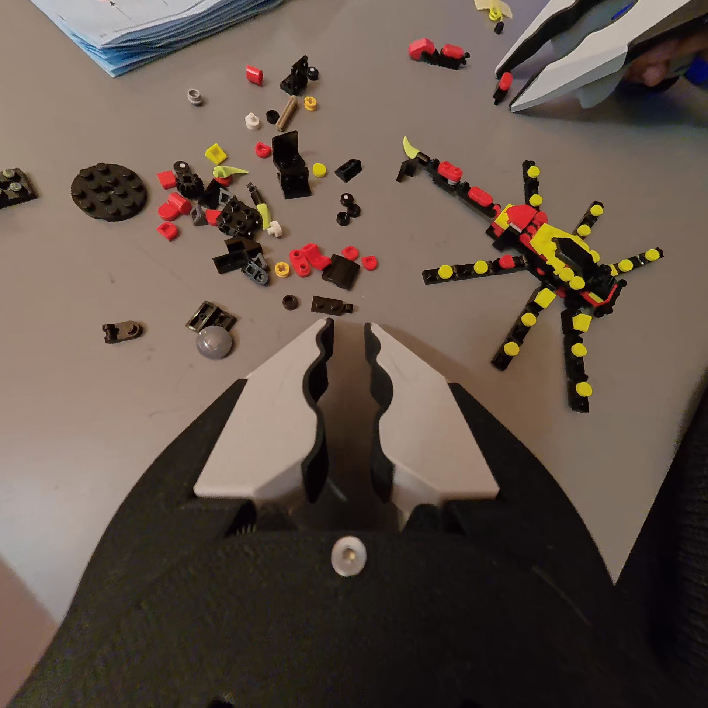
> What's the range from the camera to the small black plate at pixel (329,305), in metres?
About 0.158 metres from the camera.
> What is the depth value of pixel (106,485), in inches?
Roughly 4.8 inches.
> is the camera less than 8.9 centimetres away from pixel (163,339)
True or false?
false
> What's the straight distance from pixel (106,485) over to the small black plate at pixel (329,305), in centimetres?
It's about 12.5 centimetres.
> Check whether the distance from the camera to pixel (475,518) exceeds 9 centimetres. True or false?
false
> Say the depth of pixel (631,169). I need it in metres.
The depth is 0.238 metres.
